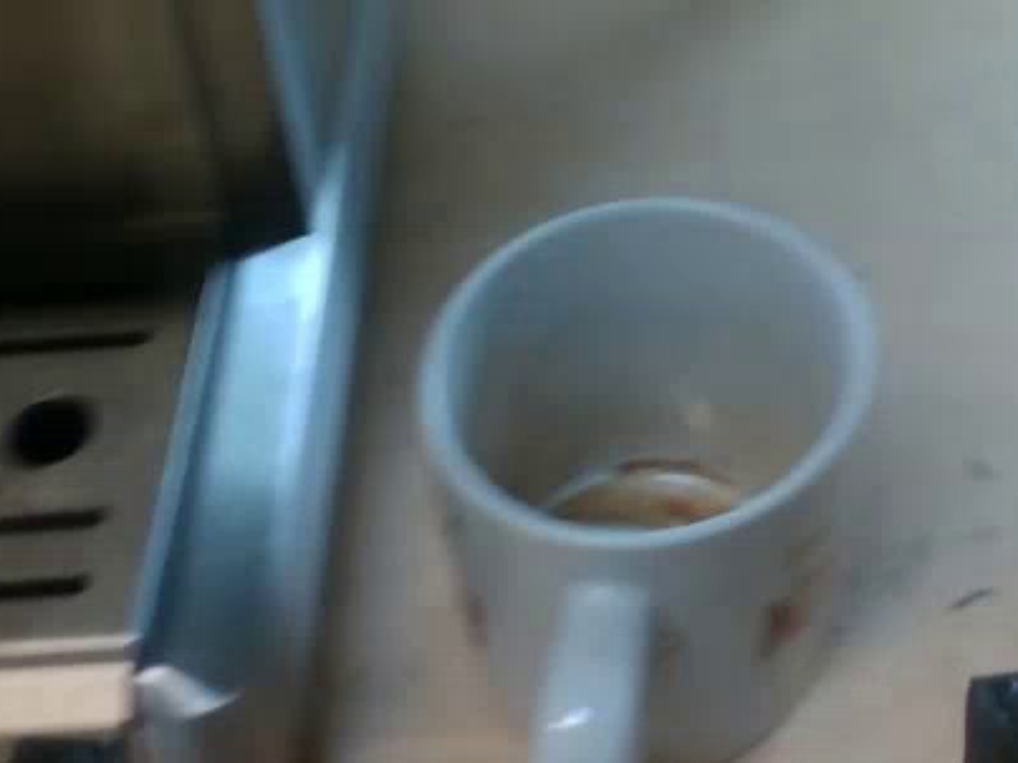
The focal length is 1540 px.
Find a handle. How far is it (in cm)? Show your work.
Position in the image: (592, 703)
Edge pixels: (535, 751), (643, 757)
Size in the image = √((643 - 535)² + (757 - 751)²) = 108 px
Actual size ≈ 1.8 cm
Depth = focal length × actual size / size in the image = 1540 × 1.8 / 108 = 25.7 cm
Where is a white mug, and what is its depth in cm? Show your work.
Position in the image: (675, 349)
Edge pixels: (601, 205), (741, 748)
Size in the image = √((741 - 601)² + (748 - 205)²) = 561 px
Actual size ≈ 11.9 cm
Depth = focal length × actual size / size in the image = 1540 × 11.9 / 561 = 32.7 cm
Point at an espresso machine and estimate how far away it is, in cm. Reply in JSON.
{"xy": [36, 102], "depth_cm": 33.7}
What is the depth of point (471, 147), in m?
0.47
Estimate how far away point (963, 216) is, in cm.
43.2
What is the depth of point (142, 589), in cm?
31.0
